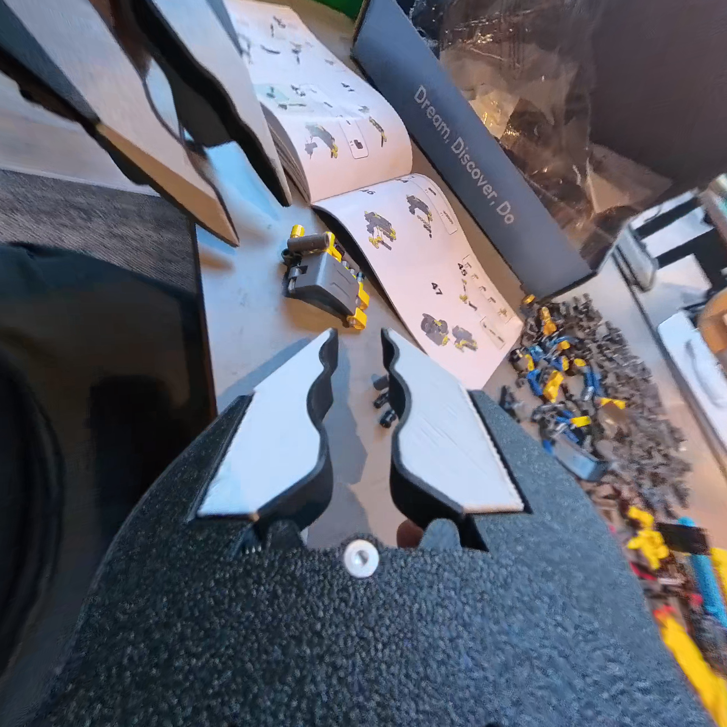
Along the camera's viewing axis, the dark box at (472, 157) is 28.4 cm out.
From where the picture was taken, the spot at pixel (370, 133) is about 24.0 cm away.
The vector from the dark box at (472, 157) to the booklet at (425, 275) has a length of 14.1 cm.
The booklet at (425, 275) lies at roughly 24.0 cm from the camera.
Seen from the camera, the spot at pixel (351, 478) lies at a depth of 16.3 cm.
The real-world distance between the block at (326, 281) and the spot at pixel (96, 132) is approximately 10.7 cm.
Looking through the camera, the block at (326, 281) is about 16.7 cm away.
